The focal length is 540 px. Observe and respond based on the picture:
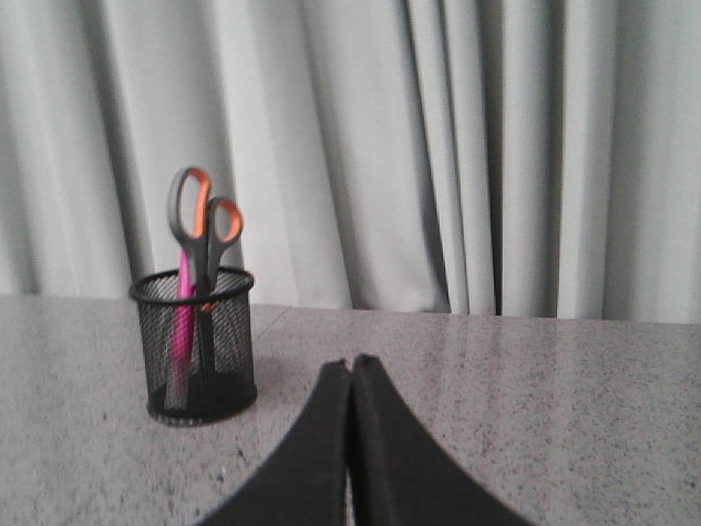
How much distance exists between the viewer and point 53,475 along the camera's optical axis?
0.341 metres

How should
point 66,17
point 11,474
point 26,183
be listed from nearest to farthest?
point 11,474
point 66,17
point 26,183

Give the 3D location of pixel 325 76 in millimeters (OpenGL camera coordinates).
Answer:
(-29, 210, -610)

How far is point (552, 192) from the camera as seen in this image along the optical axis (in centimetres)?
58.1

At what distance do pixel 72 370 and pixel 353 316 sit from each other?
0.920ft

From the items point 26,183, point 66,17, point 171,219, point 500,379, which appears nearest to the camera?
point 171,219

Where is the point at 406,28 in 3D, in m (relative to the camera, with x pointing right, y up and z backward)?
(0.058, 0.242, -0.556)

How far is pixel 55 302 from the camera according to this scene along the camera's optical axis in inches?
27.30

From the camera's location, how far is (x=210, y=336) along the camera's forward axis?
383 millimetres

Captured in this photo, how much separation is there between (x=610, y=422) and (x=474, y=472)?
0.118 metres

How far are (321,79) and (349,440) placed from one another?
574mm

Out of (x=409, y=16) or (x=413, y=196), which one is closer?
(x=409, y=16)

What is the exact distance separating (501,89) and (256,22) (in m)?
0.262

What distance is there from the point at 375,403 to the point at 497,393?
360 millimetres

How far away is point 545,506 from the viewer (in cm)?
30.0

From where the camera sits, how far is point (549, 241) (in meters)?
0.595

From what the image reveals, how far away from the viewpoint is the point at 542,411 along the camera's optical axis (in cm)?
39.8

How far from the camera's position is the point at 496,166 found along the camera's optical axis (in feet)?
1.922

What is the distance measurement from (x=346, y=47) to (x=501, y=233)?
0.266 metres

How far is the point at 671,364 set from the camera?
466 millimetres

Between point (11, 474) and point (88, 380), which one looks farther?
point (88, 380)

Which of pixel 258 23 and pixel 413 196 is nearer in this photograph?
pixel 258 23

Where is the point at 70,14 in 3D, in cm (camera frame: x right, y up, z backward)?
(-32.2, 28.5, -62.5)
